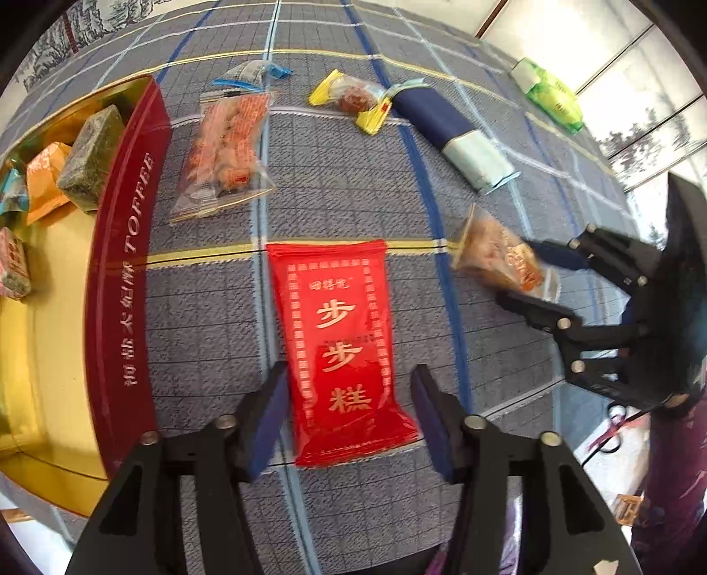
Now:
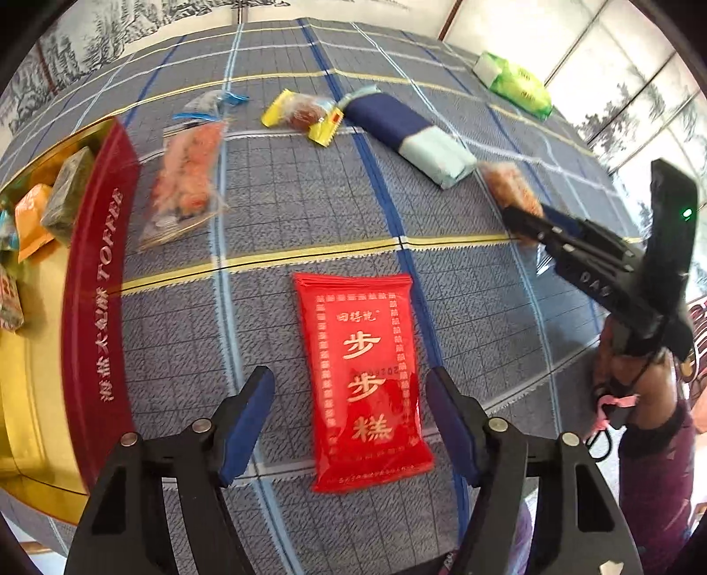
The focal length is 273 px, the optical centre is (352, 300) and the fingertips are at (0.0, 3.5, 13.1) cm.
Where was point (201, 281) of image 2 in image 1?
[239, 262]
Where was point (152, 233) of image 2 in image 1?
[186, 205]
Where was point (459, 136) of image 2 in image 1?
[498, 142]
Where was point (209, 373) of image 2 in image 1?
[241, 359]
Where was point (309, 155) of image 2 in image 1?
[355, 141]
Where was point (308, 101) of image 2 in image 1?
[359, 86]
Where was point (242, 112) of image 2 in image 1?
[286, 86]
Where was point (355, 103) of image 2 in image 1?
[402, 94]
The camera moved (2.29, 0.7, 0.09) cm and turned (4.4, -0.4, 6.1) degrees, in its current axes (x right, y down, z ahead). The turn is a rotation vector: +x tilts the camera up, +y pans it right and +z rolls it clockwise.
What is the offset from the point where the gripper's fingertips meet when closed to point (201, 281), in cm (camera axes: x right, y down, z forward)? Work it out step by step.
Match in image 1: (239, 262)
Lens distortion: too large to triangulate
Depth ≈ 13.1 cm
Right of the camera ≈ -8.1 cm
Down from the camera ≈ -1.0 cm
From the fingertips = (right, down, depth) - fingertips = (-8.1, -1.0, 13.1) - (0.0, 3.5, 13.1) = (-8.1, -4.5, 0.0) cm
Between the fingers? no
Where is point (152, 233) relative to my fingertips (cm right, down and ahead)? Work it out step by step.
Match in image 1: (186, 205)
Lens distortion: too large to triangulate
Depth ≈ 12.1 cm
Right of the camera ≈ -11.3 cm
Down from the camera ≈ -3.8 cm
From the fingertips = (right, down, depth) - fingertips = (-11.3, -3.8, 12.1) - (0.0, 3.5, 13.1) = (-11.3, -7.3, -1.0) cm
Between the fingers? no
